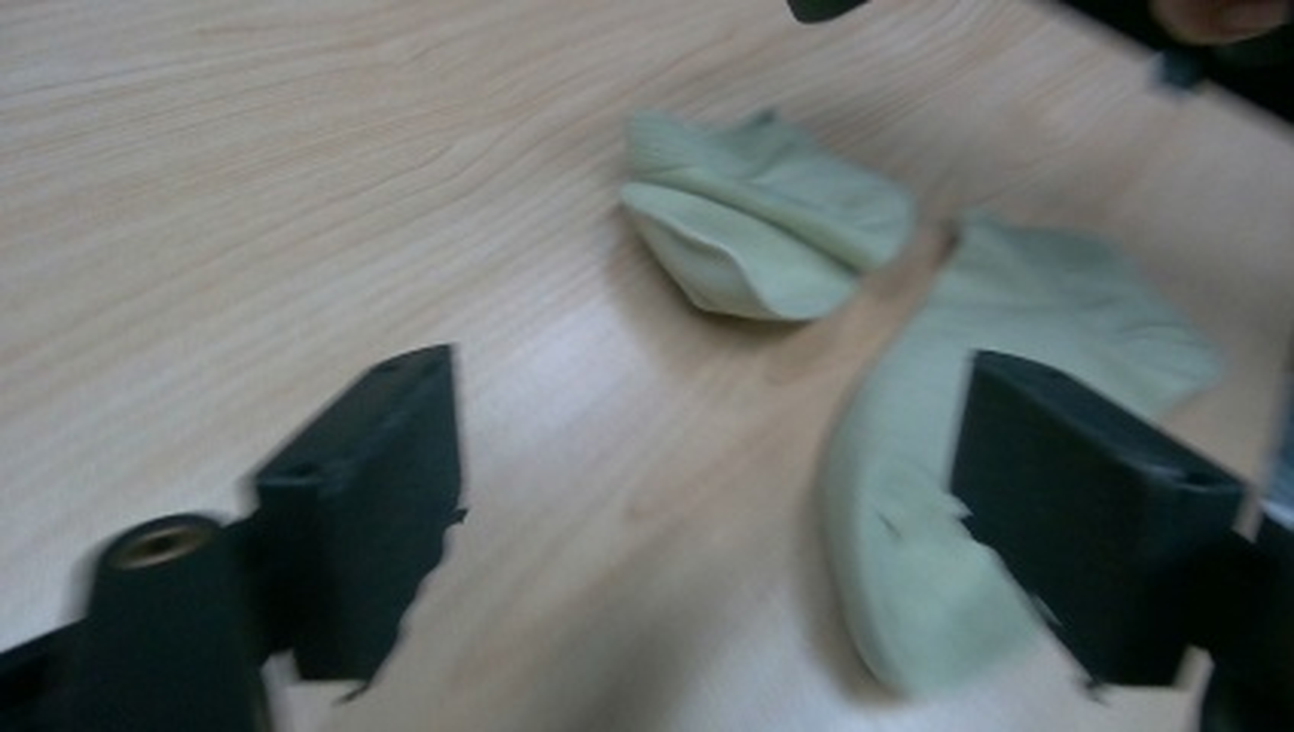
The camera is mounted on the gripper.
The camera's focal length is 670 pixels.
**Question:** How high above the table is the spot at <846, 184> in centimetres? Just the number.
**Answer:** 1.6

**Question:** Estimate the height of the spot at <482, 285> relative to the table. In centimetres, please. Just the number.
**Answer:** 0.0

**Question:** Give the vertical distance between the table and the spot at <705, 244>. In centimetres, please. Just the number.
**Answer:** 2.0

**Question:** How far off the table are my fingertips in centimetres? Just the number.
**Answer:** 5.1

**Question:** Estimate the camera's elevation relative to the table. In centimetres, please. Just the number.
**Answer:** 14.4

